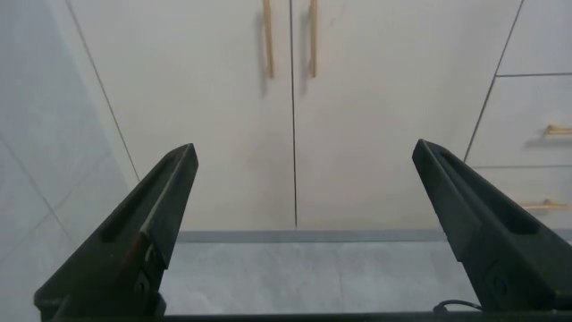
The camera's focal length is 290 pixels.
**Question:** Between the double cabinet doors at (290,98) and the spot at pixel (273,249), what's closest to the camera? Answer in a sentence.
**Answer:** Between the double cabinet doors at (290,98) and the spot at pixel (273,249), the lens is nearest to the double cabinet doors at (290,98).

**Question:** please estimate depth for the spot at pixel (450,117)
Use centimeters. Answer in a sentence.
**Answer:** Along the camera's viewing axis, the spot at pixel (450,117) is 61.5 cm out.

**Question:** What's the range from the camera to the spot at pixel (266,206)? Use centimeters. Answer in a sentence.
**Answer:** From the viewpoint of this photo, the spot at pixel (266,206) is 76.6 cm away.

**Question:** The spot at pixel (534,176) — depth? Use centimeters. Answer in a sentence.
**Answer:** By my estimate, the spot at pixel (534,176) is 69.8 cm from the camera.

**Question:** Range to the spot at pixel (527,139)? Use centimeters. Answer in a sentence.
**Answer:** From the lens, the spot at pixel (527,139) is about 64.2 cm away.

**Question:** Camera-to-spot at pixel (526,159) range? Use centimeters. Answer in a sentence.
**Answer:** By my estimate, the spot at pixel (526,159) is 67.2 cm from the camera.

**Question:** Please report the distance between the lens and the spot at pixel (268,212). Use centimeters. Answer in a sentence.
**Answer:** The spot at pixel (268,212) is at a depth of 77.9 cm.

